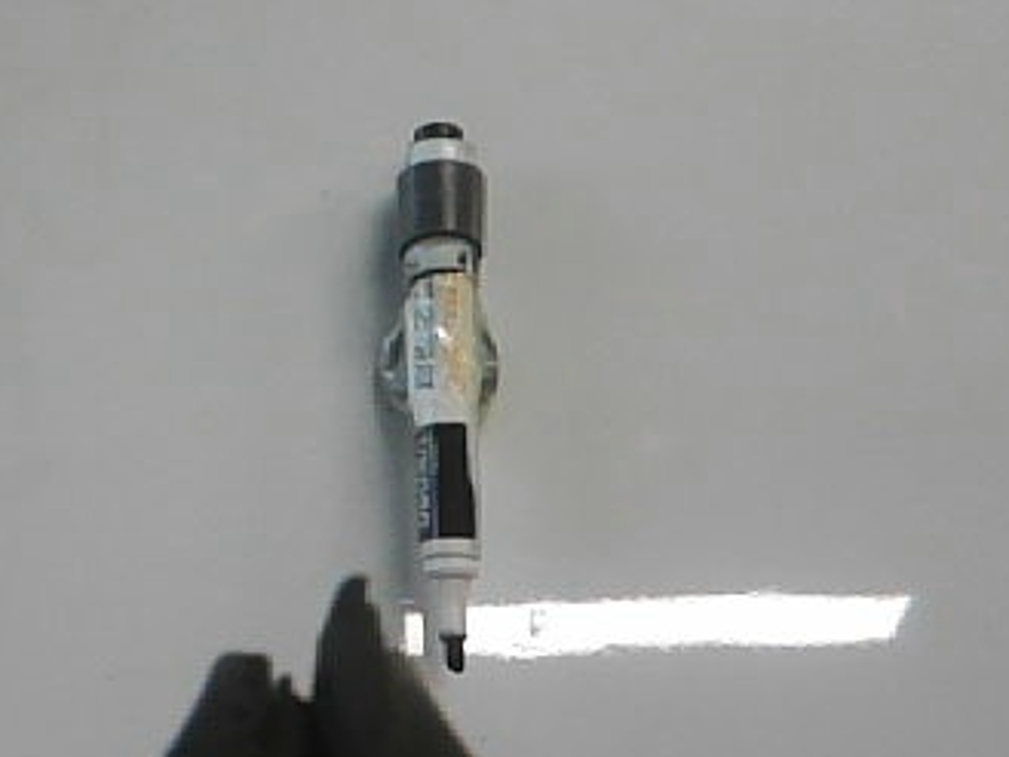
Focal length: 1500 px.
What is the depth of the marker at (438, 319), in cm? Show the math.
Actual size ≈ 12.3 cm
Edge pixels: (438, 124), (438, 639)
Apparent size = 639 - 124 = 515 px
Depth = focal length * actual size / apparent size = 1500 * 12.3 / 515 = 35.8 cm
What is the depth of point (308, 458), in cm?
37.7
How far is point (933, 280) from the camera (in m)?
0.383
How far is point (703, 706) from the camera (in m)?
0.366
